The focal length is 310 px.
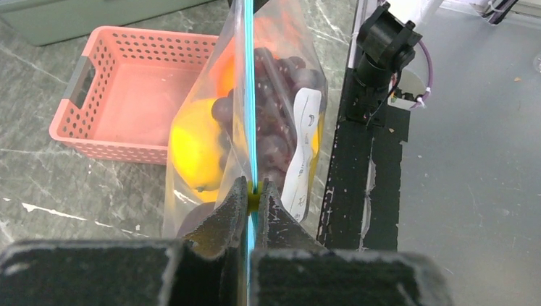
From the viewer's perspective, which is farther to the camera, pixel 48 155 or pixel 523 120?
pixel 523 120

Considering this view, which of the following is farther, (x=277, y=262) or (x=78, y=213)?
(x=78, y=213)

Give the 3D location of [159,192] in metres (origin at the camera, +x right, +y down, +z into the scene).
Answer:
(-0.168, 0.060, 0.476)

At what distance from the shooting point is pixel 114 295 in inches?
1.22

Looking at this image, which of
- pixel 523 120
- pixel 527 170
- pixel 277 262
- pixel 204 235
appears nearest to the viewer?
pixel 277 262

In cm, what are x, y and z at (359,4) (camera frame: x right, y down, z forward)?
(19.5, -32.4, 67.4)

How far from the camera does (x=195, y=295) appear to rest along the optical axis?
4.2 centimetres

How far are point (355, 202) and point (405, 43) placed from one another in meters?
0.247

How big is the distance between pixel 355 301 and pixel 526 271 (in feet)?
1.917

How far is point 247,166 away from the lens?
14.2 cm

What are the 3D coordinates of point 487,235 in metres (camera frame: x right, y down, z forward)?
(0.332, 0.126, 0.474)

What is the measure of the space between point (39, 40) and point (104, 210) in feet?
1.168

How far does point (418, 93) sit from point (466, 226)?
9.59 inches

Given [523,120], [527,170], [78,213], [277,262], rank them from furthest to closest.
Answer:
[523,120], [527,170], [78,213], [277,262]

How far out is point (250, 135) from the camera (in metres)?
0.139

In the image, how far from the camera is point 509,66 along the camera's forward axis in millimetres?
626

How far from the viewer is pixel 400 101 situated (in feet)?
1.854

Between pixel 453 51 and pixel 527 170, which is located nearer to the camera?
pixel 527 170

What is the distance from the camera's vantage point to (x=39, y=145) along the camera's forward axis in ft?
1.633

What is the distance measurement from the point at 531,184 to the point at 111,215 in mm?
671

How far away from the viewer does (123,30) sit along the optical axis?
1.643 ft

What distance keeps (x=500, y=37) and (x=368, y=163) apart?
1.481 feet

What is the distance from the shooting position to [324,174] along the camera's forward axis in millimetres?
503
